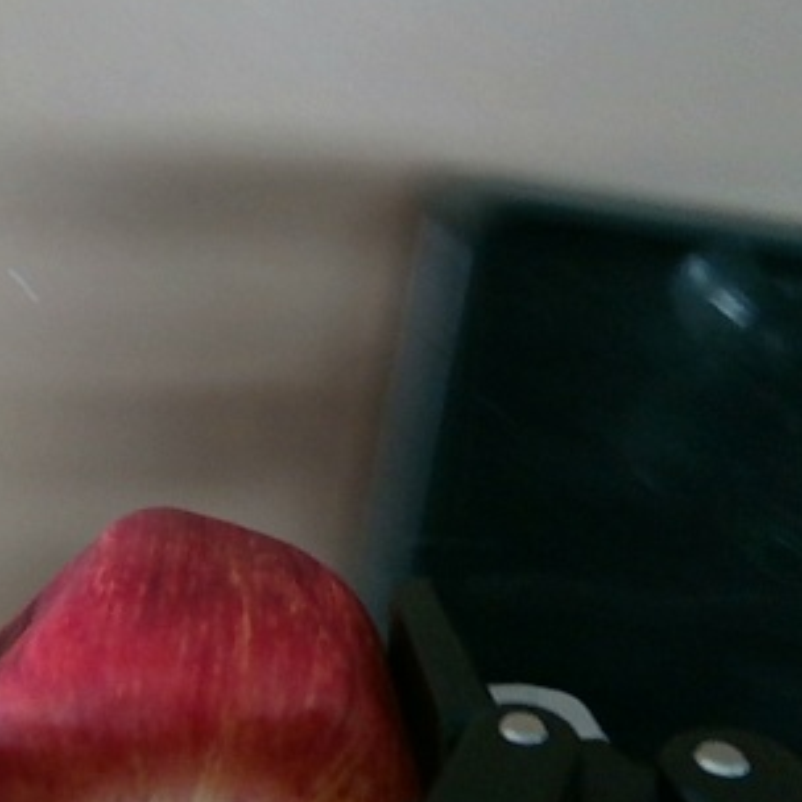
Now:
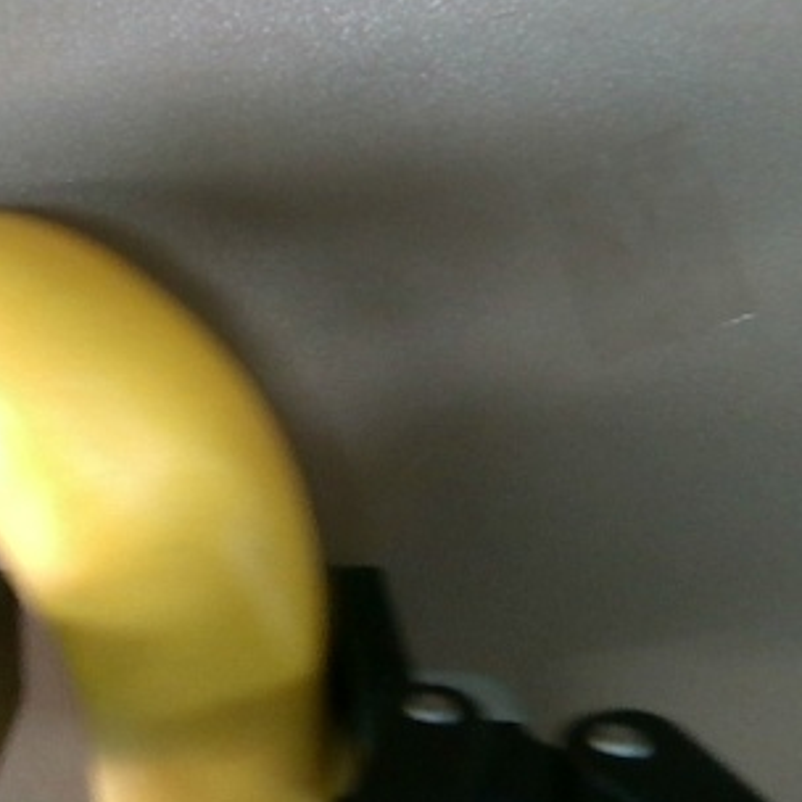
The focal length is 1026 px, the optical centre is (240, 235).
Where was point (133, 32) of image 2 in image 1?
out of view
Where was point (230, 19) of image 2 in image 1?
out of view
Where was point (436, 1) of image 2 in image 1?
out of view
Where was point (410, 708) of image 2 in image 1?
on the gripper
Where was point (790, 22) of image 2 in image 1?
out of view
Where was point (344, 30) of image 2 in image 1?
out of view
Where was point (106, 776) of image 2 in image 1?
out of view
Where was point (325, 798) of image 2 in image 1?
on the gripper
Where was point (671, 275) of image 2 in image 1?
out of view
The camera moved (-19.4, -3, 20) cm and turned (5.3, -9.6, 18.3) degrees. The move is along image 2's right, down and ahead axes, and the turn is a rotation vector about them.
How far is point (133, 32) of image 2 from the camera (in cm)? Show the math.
In image 1: out of view, so can't triangulate
Depth ≈ 14.8 cm
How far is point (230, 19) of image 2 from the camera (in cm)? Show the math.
In image 1: out of view, so can't triangulate
Depth ≈ 14.7 cm
